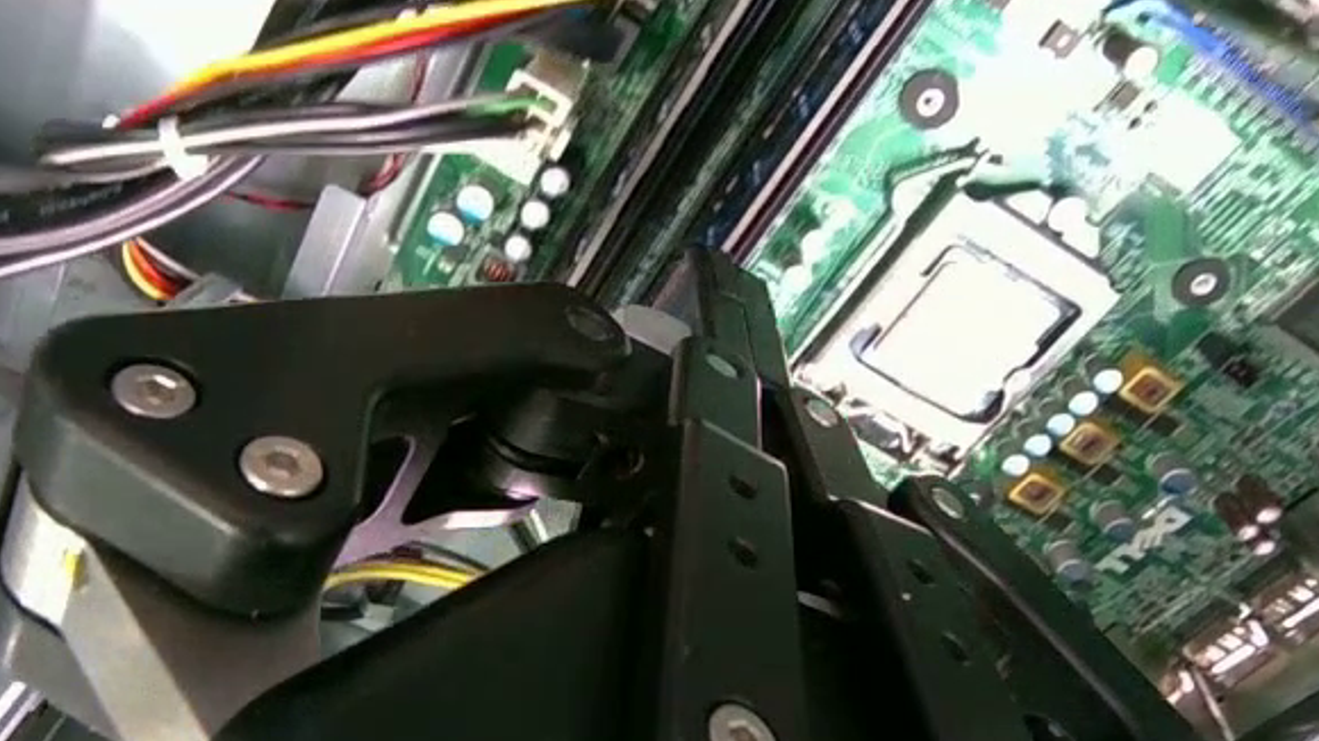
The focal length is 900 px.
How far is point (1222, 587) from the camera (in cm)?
24.2
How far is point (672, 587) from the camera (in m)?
0.074
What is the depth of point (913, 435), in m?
0.219
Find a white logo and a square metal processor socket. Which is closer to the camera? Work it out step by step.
White logo: at (1172, 519), depth ≈ 23.2 cm
Square metal processor socket: at (974, 305), depth ≈ 19.8 cm
Depths: 19.8 < 23.2
Answer: square metal processor socket
